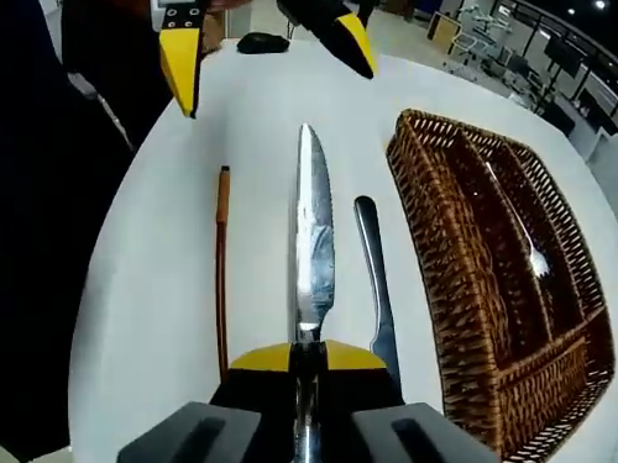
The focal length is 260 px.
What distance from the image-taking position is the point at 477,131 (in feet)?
0.842

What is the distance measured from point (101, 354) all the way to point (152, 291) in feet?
0.217

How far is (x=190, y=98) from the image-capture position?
0.321 feet

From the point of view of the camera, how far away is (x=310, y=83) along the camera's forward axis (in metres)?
0.345

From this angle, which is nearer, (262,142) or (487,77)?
(262,142)

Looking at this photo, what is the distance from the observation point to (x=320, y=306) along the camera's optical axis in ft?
0.419

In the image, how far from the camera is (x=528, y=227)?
227 millimetres

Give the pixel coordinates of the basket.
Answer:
(427, 253)

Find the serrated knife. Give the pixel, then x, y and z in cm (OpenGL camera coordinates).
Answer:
(313, 229), at (0.2, 0.1, -13.9)

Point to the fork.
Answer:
(538, 264)

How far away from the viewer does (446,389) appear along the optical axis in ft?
0.468

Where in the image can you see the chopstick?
(221, 272)

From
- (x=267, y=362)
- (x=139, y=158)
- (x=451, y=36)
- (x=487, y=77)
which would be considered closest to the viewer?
(x=267, y=362)

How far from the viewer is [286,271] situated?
186mm

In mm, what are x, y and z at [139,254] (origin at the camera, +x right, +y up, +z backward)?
(-133, -19, -172)

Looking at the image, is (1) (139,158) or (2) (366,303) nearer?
(2) (366,303)

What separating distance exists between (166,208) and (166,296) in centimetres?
8.0

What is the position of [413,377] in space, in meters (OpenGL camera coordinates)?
(0.074, -0.104, -0.154)

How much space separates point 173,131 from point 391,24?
5619 mm

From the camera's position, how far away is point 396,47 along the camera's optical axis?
9.168 feet

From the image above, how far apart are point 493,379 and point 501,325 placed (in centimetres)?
9.1
